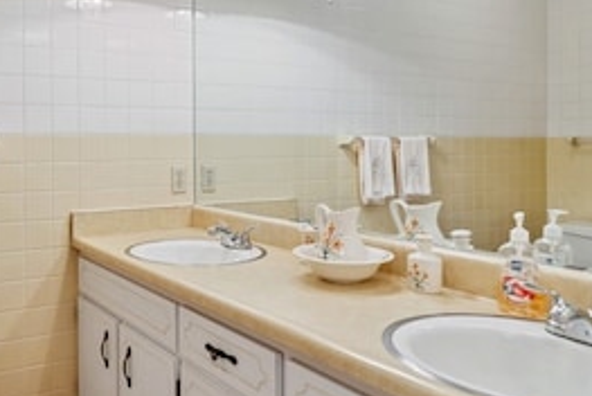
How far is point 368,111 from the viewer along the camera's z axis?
2.04 m

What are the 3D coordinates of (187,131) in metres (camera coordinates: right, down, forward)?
(-0.50, -0.30, 2.39)

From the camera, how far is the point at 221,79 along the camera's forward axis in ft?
7.72

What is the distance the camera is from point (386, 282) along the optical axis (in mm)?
1622

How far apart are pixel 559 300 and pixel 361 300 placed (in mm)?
377

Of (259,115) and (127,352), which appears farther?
(259,115)

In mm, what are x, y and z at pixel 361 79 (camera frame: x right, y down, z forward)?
(199, -436, 2081)

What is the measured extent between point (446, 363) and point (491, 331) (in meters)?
0.11

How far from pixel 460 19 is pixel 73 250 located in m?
1.58

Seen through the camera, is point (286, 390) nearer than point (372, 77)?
Yes

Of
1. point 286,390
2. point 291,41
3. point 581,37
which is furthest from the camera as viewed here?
point 291,41

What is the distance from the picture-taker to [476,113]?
1748 mm

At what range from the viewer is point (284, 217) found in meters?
2.26

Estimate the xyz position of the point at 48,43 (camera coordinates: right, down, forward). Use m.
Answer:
(-0.97, -0.61, 1.91)

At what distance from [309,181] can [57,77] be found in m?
1.07

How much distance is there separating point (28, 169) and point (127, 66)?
0.62m

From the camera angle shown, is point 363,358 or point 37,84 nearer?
point 363,358

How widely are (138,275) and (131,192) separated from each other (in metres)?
0.70

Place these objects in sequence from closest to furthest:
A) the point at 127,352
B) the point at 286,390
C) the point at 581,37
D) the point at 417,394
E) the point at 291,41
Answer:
1. the point at 417,394
2. the point at 286,390
3. the point at 581,37
4. the point at 127,352
5. the point at 291,41

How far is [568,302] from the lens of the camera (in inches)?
54.4

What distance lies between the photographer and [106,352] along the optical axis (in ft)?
6.14

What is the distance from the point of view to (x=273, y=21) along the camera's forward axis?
2.29 m

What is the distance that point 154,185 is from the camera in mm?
2299
